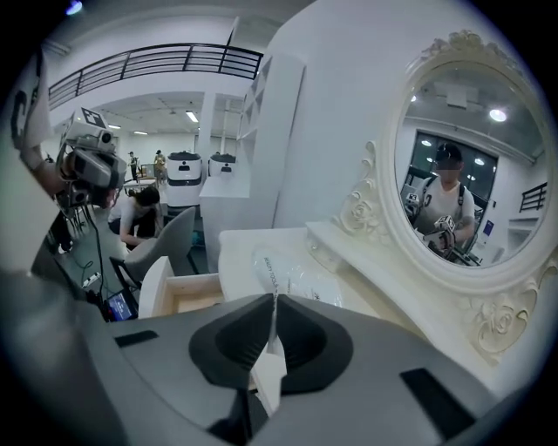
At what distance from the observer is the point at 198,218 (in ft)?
6.530

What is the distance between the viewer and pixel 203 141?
7.198 ft

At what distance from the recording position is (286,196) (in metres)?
0.964

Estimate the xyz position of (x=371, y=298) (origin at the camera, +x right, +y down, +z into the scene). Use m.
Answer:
(0.283, 0.201, 0.311)

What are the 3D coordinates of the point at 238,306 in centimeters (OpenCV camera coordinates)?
(-2.6, 5.3, 8.3)

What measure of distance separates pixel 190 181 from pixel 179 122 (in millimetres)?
3081

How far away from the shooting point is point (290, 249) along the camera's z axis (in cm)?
47.0

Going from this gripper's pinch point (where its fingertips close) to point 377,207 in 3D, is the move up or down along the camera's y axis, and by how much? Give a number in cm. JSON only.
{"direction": "up", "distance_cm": 12.2}

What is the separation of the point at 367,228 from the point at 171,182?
2385 mm

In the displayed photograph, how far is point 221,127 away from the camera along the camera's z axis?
10.157ft

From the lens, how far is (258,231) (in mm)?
545

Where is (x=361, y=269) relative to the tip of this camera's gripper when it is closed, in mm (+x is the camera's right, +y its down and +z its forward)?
(220, 45, 180)

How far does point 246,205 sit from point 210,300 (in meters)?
0.773

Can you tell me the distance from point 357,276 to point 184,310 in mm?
563

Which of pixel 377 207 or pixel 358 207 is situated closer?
pixel 377 207

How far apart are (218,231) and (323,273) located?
90.1 cm

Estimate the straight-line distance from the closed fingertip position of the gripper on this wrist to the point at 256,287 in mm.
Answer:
215

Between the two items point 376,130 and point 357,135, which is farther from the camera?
point 357,135

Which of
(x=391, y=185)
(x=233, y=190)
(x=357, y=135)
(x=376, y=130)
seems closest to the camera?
(x=391, y=185)

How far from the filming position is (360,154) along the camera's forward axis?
41.5 centimetres

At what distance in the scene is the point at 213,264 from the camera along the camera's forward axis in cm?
116.8

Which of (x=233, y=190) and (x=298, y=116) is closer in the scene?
(x=298, y=116)

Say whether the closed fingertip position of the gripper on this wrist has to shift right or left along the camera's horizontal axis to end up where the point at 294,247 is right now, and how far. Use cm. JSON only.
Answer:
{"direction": "right", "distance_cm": 7.6}

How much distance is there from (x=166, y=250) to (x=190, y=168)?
5.922 ft

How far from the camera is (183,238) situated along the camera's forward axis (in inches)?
22.51

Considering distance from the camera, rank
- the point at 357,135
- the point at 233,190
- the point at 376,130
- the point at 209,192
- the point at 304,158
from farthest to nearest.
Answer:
1. the point at 233,190
2. the point at 209,192
3. the point at 304,158
4. the point at 357,135
5. the point at 376,130

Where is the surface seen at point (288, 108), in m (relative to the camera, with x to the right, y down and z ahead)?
(0.089, -0.879, 0.747)
